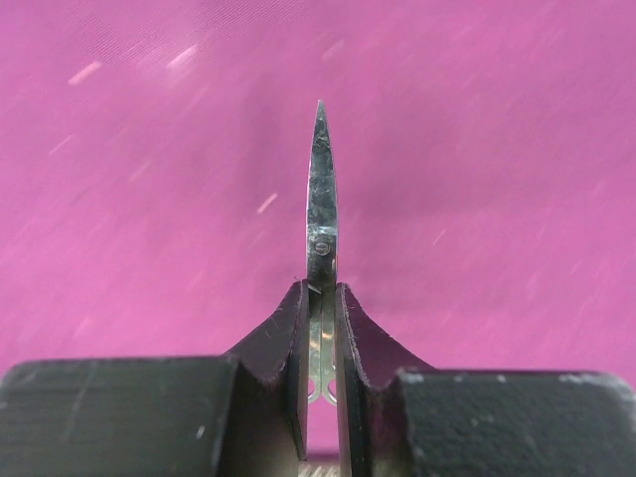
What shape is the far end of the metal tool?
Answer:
Tapered to a point
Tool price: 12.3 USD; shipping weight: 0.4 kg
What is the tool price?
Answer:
12.3 USD
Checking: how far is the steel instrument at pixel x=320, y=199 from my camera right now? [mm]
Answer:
Maybe 132 mm.
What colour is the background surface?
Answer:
Pink or magenta
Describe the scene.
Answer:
A pair of closed metal scissors is held upright in the view between two dark gripper fingers. The blades point toward the top of the photo, and the background is a blurry, shiny pink surface.
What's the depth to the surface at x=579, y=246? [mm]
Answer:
Roughly 180 mm.
